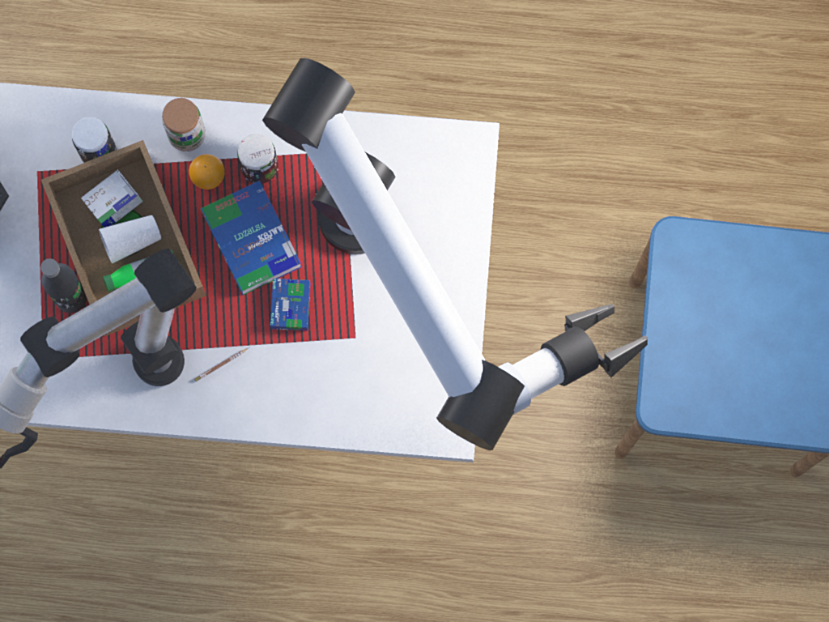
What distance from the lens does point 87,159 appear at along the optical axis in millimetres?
3670

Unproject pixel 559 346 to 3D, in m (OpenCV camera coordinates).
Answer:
(0.238, 0.058, 3.263)

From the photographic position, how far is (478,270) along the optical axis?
3686 millimetres

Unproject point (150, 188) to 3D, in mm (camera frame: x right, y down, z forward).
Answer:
(-492, -229, 3712)

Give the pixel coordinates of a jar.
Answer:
(92, 138)

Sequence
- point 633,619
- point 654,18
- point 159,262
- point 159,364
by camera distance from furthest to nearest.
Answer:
point 654,18
point 633,619
point 159,364
point 159,262

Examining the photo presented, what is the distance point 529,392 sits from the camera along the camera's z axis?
3.24m

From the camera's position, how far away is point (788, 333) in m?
3.90

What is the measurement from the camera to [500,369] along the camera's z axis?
10.502 ft

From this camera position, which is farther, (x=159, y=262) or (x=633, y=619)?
(x=633, y=619)

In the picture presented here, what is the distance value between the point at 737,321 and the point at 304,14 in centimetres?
128.3

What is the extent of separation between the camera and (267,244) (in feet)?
12.02

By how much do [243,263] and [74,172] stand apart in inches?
13.84

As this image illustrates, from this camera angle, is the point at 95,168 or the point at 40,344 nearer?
the point at 40,344

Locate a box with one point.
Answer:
(112, 199)

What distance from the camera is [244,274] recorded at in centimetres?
365.0

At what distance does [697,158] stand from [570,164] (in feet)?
0.94

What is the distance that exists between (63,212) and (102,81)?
2.812 feet

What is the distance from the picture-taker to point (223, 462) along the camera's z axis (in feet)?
14.11
